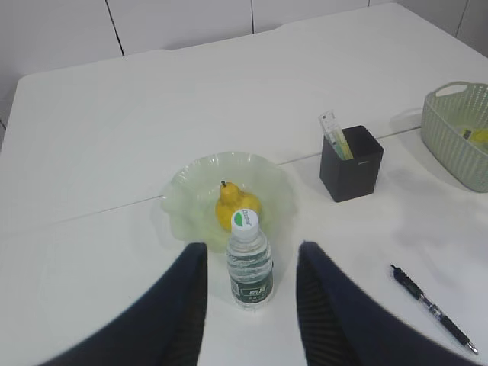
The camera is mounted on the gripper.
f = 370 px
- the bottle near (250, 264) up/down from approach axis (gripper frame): down 19 centimeters
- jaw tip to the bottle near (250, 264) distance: 34 centimeters
